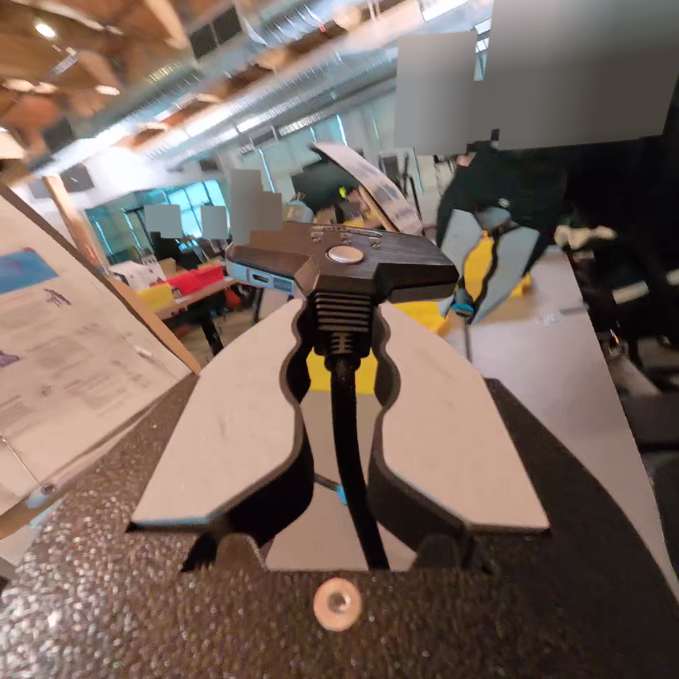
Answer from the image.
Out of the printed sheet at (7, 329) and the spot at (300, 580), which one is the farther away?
printed sheet at (7, 329)
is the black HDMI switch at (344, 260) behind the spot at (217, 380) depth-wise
yes
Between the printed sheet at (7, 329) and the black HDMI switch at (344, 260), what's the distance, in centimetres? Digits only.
49.8
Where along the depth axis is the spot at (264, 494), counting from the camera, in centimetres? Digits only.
6.7
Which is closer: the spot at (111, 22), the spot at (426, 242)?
spot at (426, 242)
